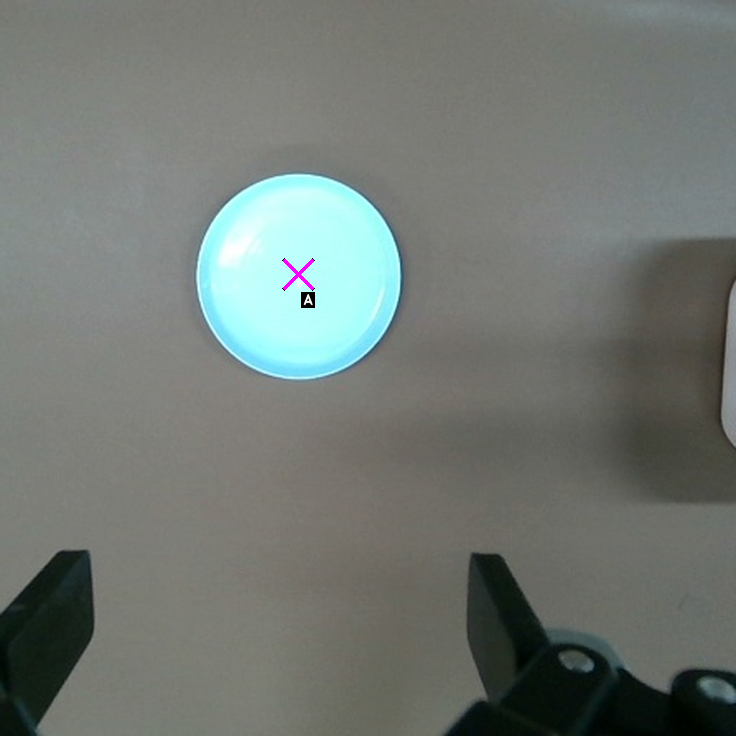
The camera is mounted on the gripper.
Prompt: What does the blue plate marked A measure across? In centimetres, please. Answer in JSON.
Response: {"value_cm": 18.9}

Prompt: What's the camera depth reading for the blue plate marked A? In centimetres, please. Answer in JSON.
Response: {"value_cm": 59.1}

